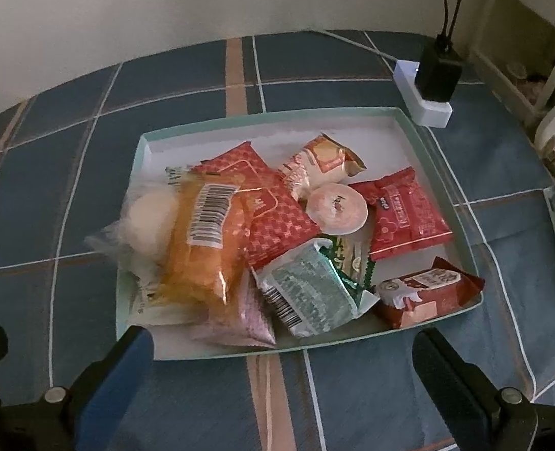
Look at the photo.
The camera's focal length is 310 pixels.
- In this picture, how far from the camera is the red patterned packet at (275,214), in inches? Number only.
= 9.3
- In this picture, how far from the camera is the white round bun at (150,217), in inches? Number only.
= 8.6
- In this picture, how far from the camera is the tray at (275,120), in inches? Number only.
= 12.6
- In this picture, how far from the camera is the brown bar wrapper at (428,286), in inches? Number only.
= 8.0
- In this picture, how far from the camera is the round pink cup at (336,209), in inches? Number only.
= 9.5
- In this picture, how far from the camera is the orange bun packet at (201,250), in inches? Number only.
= 7.2
